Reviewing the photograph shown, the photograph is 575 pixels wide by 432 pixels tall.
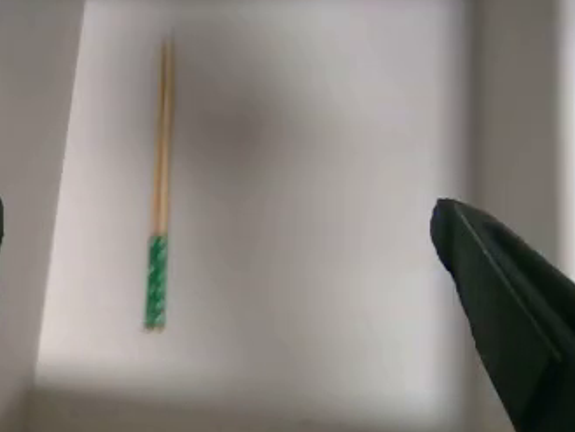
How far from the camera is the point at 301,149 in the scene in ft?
1.38

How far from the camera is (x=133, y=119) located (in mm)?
420

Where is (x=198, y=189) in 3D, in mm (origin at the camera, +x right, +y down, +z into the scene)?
(-67, -19, 415)

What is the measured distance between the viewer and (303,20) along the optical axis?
43.7 centimetres

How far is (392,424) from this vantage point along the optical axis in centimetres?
39.7

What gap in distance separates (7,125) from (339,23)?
25.0cm

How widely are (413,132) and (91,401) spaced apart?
0.30m

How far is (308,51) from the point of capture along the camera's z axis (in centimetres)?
43.2

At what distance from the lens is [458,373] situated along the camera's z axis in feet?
1.30

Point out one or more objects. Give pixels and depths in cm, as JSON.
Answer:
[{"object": "chopsticks", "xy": [159, 193], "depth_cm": 41.3}]

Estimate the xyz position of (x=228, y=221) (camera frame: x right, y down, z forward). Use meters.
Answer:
(-0.044, 0.004, 0.411)

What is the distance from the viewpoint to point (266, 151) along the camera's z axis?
419mm

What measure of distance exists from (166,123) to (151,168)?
0.119 feet

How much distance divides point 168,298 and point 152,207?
0.223 feet

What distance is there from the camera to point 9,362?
1.168 feet
